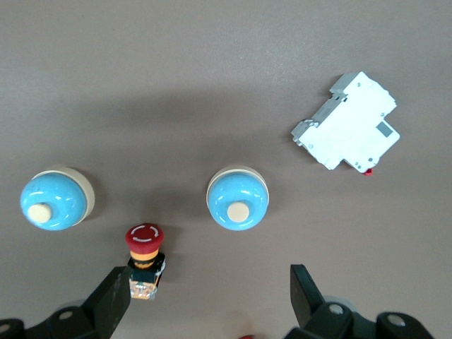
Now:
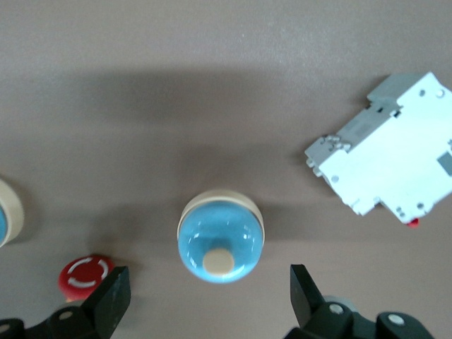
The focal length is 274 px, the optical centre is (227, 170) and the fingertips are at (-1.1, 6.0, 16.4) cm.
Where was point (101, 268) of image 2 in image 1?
[153, 230]
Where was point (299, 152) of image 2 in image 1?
[287, 133]
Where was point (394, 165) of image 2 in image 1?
[348, 133]
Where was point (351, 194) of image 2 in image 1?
[323, 156]
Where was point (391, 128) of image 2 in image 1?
[343, 109]
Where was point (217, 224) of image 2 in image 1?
[234, 188]
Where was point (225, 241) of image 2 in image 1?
[241, 198]
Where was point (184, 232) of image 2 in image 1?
[211, 197]
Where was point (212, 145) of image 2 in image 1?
[226, 134]
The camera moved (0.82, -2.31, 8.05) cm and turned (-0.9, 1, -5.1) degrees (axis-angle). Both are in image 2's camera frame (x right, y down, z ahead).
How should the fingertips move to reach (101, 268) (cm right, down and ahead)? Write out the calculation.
In image 1: (153, 230)
Lens distortion: small
With the camera's turn undone = (153, 230) rotated by (0.9, -1, 5.1) degrees = (143, 219)
Parallax in y = 219 - 268 = -49 px
Pixels from centre = 219 - 170 = 49 px
Depth = (focal length * move down - pixels from centre * move ahead) / parallax = (274 * (-2.31) - 49 * 8.05) / (-49) = (-632.94 - 394.45) / (-49) = -1027.39 / (-49) = 21.0 cm
Right of the camera = (x - centre x) * depth / focal length = (101 - 227) * 21.0 / 274 = -9.7 cm
Down from the camera = (y - centre y) * depth / focal length = (268 - 170) * 21.0 / 274 = 7.5 cm
Offset = (right, down, depth) - fingertips = (-9.7, 7.5, 21.0) - (-1.1, 6.0, 16.4) = (-8.6, 1.5, 4.6) cm
Between the fingers? no
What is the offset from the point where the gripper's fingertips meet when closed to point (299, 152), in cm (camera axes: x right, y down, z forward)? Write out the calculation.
In image 1: (287, 133)
Lens distortion: small
With the camera's turn undone = (287, 133) rotated by (0.9, -1, 5.1) degrees = (285, 134)
Parallax in y = 134 - 152 = -18 px
Pixels from centre = 134 - 170 = -36 px
Depth = (focal length * move down - pixels from centre * move ahead) / parallax = (274 * (-2.31) - (-36) * 8.05) / (-18) = (-632.94 - (-289.8)) / (-18) = -343.14 / (-18) = 19.1 cm
Right of the camera = (x - centre x) * depth / focal length = (299 - 227) * 19.1 / 274 = 5.0 cm
Down from the camera = (y - centre y) * depth / focal length = (152 - 170) * 19.1 / 274 = -1.3 cm
Offset = (right, down, depth) - fingertips = (5.0, -1.3, 19.1) - (-1.1, 6.0, 16.4) = (6.1, -7.3, 2.7) cm
Between the fingers? no
